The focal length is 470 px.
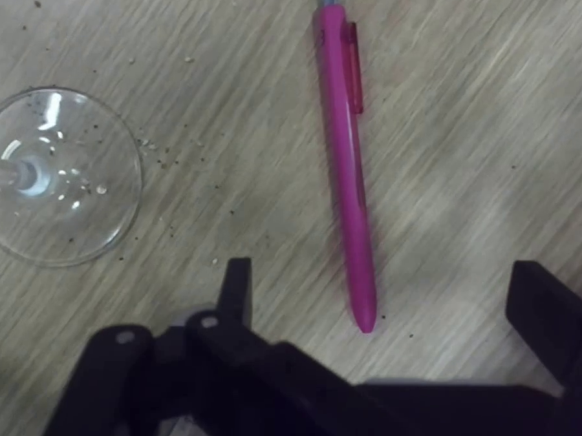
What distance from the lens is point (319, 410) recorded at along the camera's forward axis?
3.15 inches

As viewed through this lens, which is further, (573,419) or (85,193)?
(85,193)

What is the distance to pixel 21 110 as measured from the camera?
0.206 meters

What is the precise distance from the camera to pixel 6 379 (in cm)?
21.1

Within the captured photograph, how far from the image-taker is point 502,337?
20.1 cm

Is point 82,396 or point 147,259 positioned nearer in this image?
point 82,396

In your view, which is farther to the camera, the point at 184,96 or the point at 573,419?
the point at 184,96

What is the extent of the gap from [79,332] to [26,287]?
0.101 ft

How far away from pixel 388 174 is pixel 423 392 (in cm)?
12.0

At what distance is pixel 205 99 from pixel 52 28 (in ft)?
0.239

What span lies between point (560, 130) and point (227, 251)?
0.149 m

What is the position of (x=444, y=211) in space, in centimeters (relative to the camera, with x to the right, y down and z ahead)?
(6.5, -0.3, 20.0)

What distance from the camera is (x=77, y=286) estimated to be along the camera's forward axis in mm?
209

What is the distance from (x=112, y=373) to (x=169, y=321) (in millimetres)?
115

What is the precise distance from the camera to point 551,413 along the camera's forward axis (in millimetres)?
78

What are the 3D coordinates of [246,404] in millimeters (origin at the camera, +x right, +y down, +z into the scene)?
(-9, 38, 96)

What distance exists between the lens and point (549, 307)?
0.444 feet

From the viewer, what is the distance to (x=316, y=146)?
201 millimetres

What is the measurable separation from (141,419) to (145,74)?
0.486ft

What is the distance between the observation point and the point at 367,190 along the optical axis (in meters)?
0.201

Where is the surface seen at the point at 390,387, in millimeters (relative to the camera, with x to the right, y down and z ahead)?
(20, 34, 95)
